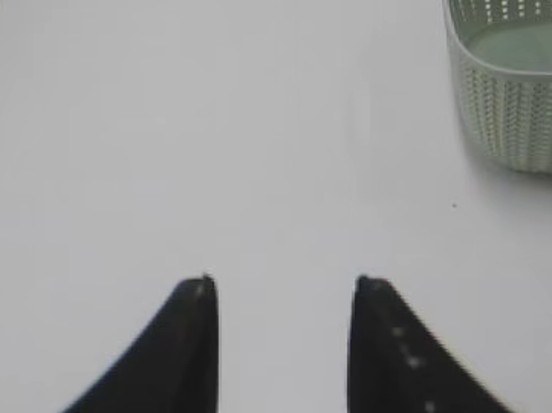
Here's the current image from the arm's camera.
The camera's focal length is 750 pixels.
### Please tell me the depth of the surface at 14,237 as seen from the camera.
Estimated at 41.5 cm.

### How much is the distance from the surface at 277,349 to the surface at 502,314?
Around 10.5 cm.

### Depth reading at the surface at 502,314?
That's 35.6 cm.

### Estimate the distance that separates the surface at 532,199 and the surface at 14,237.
The distance is about 27.6 cm.

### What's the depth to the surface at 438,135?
Around 42.1 cm.

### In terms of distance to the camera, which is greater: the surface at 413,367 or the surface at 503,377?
Farther: the surface at 503,377

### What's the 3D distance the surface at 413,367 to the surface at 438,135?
About 34.3 cm.

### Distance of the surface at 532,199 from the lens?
Close to 38.9 cm.

